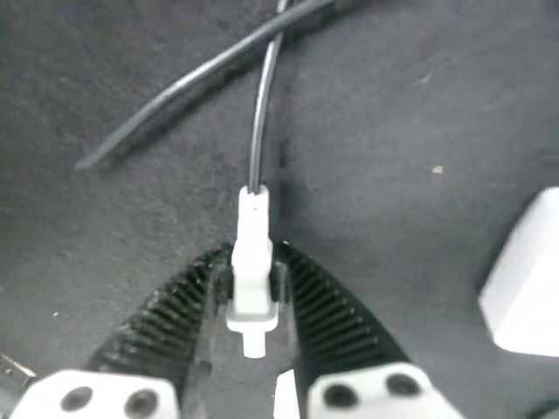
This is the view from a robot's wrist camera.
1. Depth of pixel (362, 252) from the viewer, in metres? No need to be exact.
Looks like 0.13 m.
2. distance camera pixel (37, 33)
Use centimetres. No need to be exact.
About 10 cm.
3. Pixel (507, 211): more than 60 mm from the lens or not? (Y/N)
Y.
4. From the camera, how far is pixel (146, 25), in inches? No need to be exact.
I'd estimate 4 in.
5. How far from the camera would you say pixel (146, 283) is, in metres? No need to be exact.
Somewhere near 0.15 m.
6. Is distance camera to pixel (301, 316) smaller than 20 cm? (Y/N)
Y.
